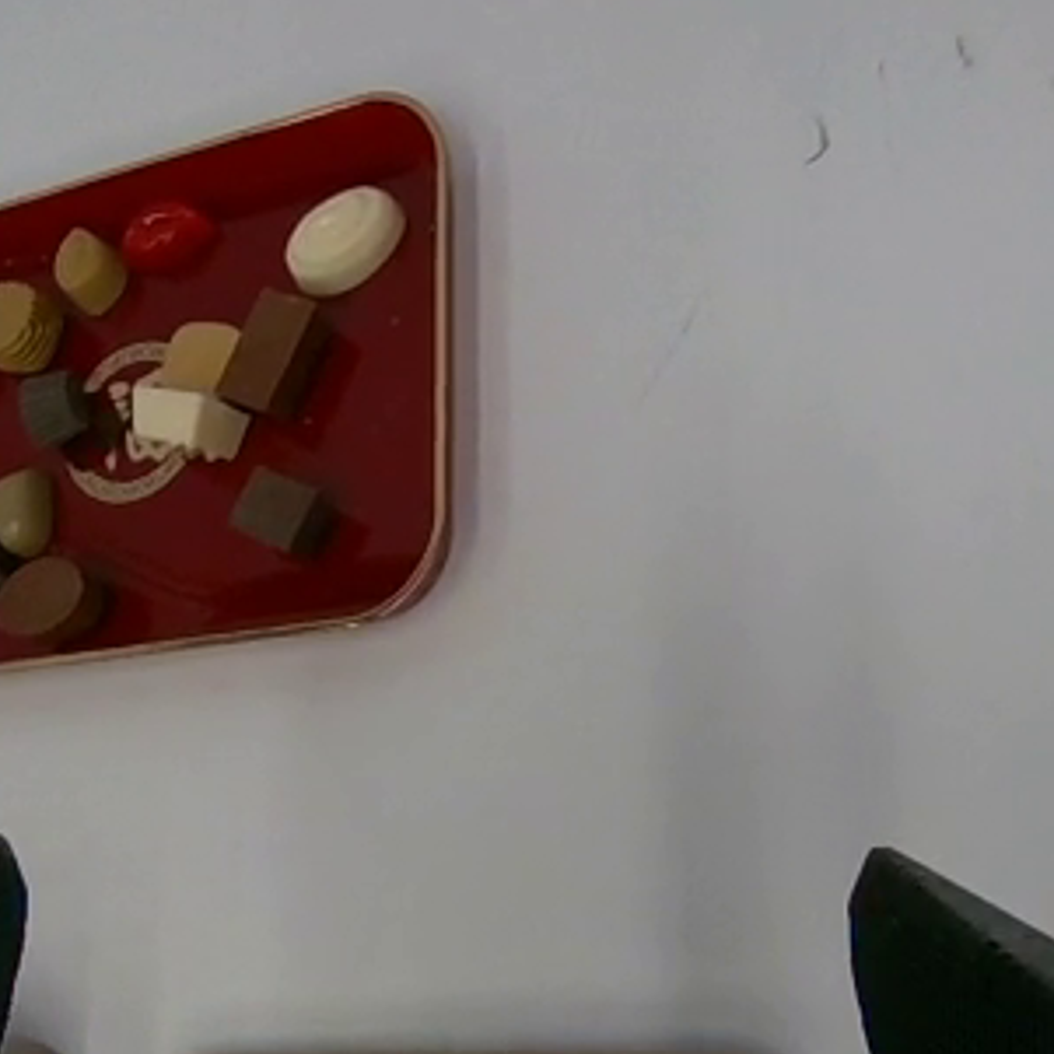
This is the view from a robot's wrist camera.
Tell me the width of the chocolate at [267, 372] in the real world. Reply in plain English. A grasp on the chocolate at [267, 372] requires a jaw opening of about 25mm.
Let me know the depth of the red tray. Reply in plain English. The photo places the red tray at a depth of 435mm.
Please estimate the real-world length of the chocolate at [267, 372], taking its longest visible dimension. Reply in plain English. Along its longest axis, the chocolate at [267, 372] measures 38mm.
How far does the chocolate at [267, 372] lie from the point of view of this shot? Reply in plain English. The chocolate at [267, 372] sits 406mm from the camera.
